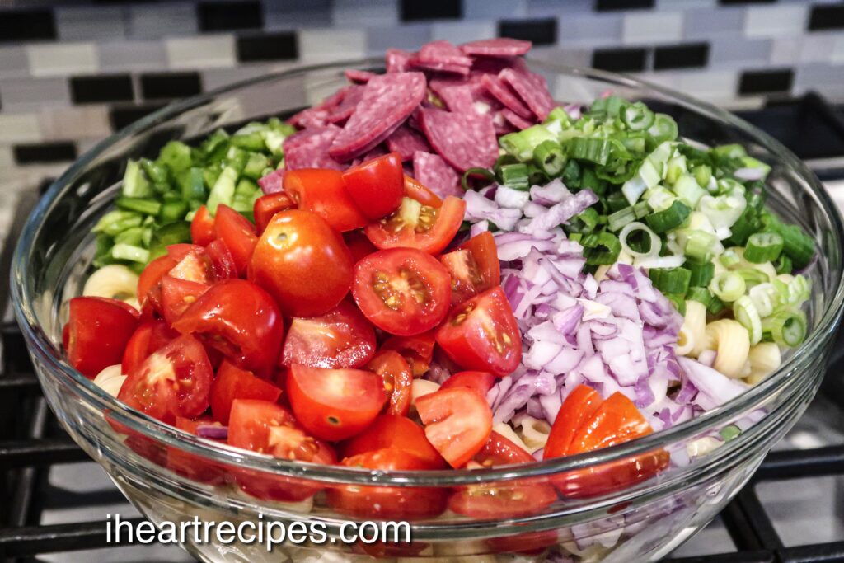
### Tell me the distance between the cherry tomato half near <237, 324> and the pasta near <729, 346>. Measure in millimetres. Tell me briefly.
Somewhere around 166 mm.

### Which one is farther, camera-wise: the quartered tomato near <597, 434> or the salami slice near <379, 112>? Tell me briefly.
The salami slice, by depth.

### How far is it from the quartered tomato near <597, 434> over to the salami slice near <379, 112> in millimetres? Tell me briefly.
The distance is about 167 mm.

